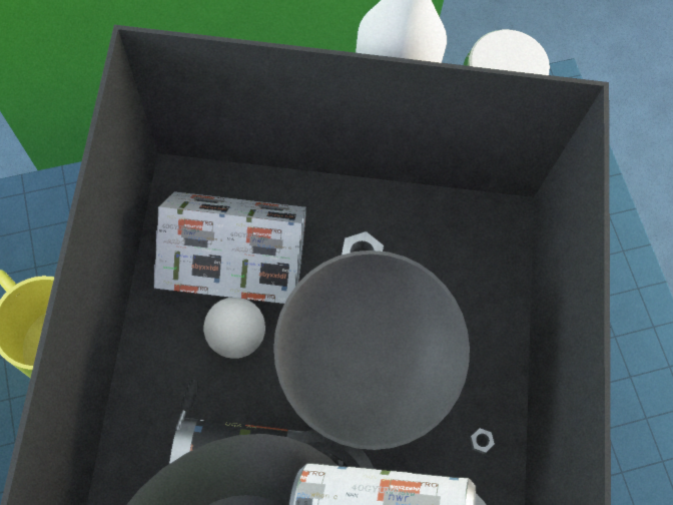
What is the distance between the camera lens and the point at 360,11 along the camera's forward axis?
136.3cm

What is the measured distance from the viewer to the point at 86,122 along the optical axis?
4.771 ft

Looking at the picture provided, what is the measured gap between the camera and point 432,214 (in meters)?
0.885

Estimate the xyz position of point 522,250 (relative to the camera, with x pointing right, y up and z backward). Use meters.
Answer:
(0.188, 0.002, -0.876)

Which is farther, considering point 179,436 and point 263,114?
point 263,114

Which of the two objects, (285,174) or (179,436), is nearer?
(179,436)

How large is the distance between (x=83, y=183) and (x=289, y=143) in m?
0.250

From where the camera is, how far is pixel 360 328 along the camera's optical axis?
736 mm

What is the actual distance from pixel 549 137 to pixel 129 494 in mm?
495

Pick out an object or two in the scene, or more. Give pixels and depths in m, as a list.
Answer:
- box [228, 246]: 0.777 m
- nut [486, 436]: 0.803 m
- ball [234, 328]: 0.777 m
- bowl [372, 350]: 0.734 m

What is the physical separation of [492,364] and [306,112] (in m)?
0.297

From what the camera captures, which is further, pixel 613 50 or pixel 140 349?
pixel 613 50

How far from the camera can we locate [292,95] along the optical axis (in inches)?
29.91

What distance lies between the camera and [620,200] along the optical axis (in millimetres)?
904

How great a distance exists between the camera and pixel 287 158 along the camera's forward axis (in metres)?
0.875

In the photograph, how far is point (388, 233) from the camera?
0.876 m

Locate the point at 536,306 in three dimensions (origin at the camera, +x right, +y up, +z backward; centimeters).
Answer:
(19.2, -5.1, -83.3)

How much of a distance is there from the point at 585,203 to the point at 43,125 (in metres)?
1.010
